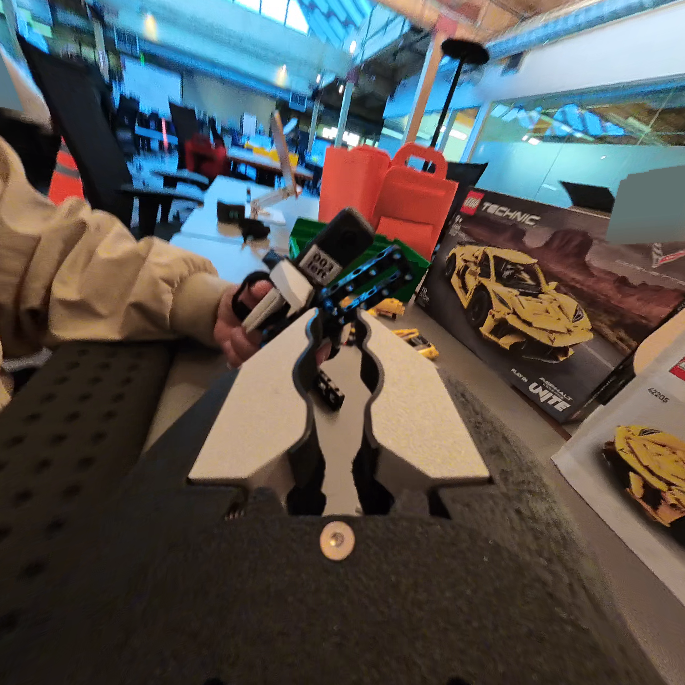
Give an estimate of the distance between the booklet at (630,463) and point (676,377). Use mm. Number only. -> 92
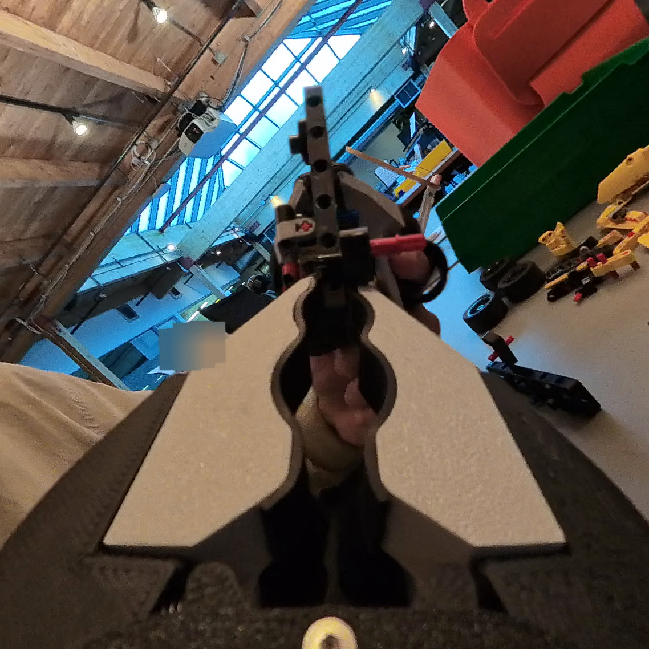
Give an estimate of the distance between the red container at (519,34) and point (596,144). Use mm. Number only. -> 273
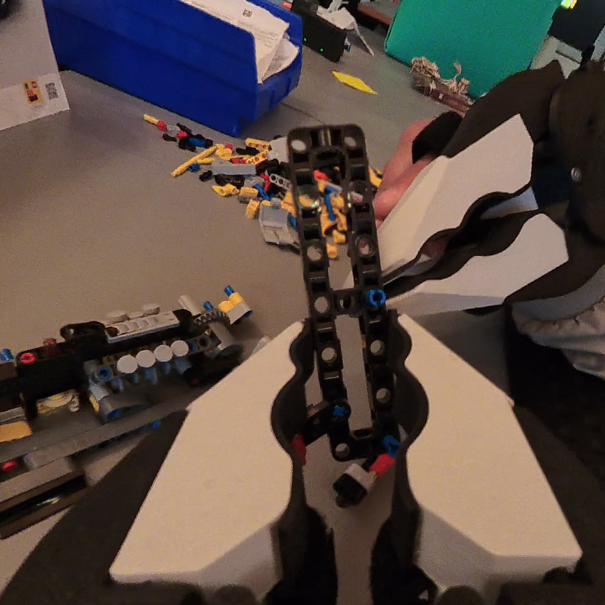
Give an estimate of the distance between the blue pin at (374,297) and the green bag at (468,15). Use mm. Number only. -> 1367
